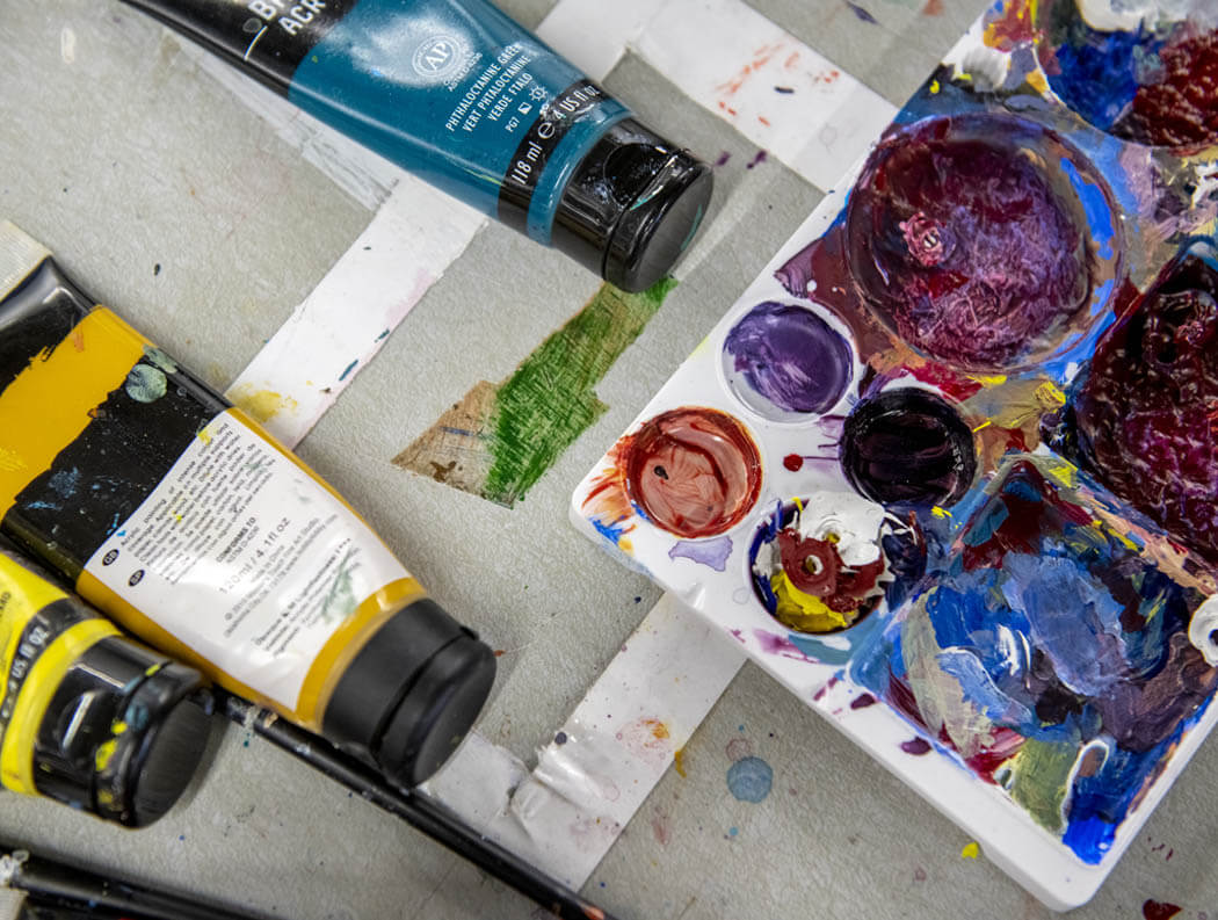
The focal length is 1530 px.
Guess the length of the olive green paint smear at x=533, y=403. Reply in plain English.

The true length of the olive green paint smear at x=533, y=403, not its pixel size, is 6.8 cm.

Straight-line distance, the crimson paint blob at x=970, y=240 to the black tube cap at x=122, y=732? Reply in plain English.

The 3D distance between the crimson paint blob at x=970, y=240 and the black tube cap at x=122, y=732 comes to 18.9 cm.

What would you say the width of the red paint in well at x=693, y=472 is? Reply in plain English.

For the red paint in well at x=693, y=472, the width is 2.8 cm.

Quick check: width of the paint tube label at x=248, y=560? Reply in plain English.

The real-world width of the paint tube label at x=248, y=560 is close to 4.2 cm.

